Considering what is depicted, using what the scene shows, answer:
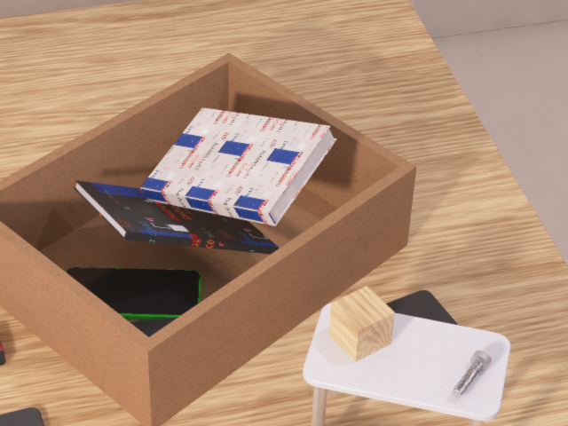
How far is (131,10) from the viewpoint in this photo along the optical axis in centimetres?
201.7

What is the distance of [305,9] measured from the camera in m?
2.032

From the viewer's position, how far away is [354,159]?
1.642 meters

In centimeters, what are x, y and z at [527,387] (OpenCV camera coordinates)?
(25.8, 18.5, 151.1)

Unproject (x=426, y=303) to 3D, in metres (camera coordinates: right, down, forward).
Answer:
(0.159, 0.100, 1.588)

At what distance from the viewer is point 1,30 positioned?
1971mm

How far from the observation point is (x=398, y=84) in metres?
1.904

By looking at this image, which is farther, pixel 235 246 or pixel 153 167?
pixel 153 167

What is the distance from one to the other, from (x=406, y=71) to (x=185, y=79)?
0.364 metres

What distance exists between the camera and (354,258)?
1.589 metres

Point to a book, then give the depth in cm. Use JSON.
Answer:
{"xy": [239, 165], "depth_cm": 155.2}

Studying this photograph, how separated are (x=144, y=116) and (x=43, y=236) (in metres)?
0.181

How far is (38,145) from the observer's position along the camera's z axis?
1788 mm

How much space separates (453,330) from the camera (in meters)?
1.401

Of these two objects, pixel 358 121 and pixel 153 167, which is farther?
pixel 358 121

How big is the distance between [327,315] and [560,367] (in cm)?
28.9

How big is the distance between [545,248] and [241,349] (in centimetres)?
40.3

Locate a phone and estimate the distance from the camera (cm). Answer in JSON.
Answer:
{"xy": [142, 290], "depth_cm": 158.6}

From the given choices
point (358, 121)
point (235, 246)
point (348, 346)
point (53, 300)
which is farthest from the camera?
point (358, 121)
